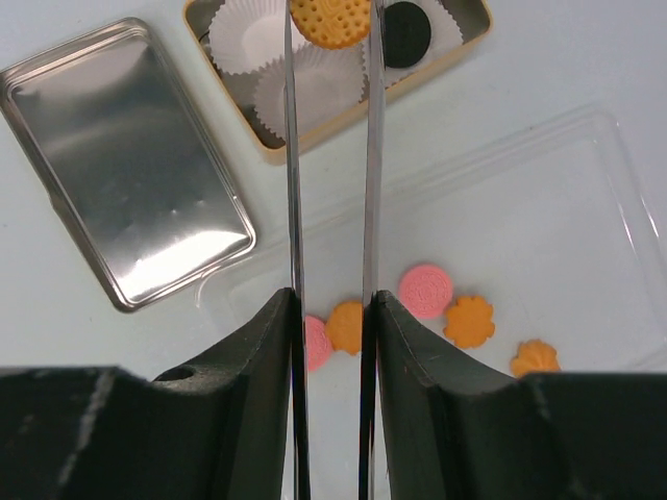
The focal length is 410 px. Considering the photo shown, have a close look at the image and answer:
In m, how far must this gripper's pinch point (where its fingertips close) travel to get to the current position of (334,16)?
0.158

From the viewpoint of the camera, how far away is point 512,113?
34.0cm

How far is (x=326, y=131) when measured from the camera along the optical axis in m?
0.294

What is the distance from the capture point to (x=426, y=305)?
1.078ft

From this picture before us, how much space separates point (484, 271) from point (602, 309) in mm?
117

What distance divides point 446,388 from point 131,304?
0.302 meters

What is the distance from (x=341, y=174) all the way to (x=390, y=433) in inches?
9.57

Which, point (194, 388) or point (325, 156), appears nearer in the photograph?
point (194, 388)

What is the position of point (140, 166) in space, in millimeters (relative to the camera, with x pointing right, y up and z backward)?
(-151, 66, -308)

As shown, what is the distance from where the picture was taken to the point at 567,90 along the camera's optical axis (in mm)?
345

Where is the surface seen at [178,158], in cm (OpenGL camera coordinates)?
(-12.2, 7.2, -31.1)

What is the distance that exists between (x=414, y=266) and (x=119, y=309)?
9.17 inches

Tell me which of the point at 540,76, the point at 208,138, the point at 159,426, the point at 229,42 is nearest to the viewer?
the point at 159,426

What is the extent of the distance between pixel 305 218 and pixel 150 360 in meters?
0.164

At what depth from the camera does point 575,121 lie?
1.138 feet

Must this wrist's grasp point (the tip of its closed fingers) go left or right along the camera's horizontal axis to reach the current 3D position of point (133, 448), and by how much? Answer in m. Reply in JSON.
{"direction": "left", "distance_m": 0.020}

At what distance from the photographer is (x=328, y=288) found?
327mm

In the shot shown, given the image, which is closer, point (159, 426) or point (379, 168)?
point (159, 426)

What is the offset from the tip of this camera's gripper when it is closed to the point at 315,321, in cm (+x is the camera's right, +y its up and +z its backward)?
(-1.7, -3.7, -17.0)

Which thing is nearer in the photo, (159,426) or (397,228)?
(159,426)

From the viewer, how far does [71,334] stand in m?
0.306

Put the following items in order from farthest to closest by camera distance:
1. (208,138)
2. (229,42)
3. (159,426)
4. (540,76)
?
(540,76)
(208,138)
(229,42)
(159,426)

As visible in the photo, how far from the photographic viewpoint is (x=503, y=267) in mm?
344

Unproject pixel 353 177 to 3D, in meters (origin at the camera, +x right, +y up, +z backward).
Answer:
(0.012, 0.060, -0.327)

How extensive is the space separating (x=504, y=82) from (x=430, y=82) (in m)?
0.064

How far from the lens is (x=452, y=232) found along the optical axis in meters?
0.338

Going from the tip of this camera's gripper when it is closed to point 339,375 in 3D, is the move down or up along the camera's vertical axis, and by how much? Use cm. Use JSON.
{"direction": "down", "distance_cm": 8.3}
